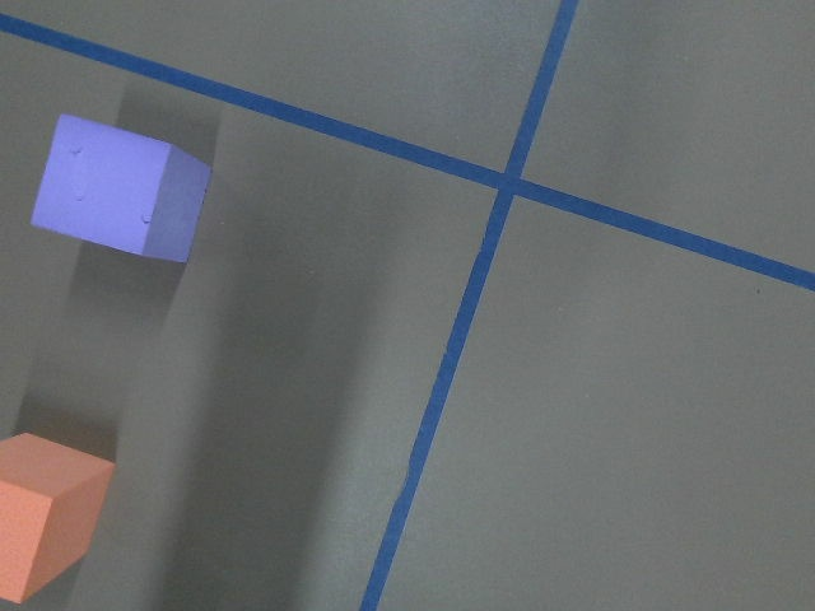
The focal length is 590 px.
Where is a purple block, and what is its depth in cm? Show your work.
Pixel: (120, 190)
Endpoints: (107, 245), (137, 135)
Size in pixels = √((137 - 107)² + (245 - 135)²) = 114 px
Physical size ≈ 5.8 cm
Distance = focal length · physical size / size in pixels = 590 · 5.8 / 114 = 30.0 cm
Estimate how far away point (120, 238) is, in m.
0.301
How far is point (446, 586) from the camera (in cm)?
36.2
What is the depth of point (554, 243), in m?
0.356
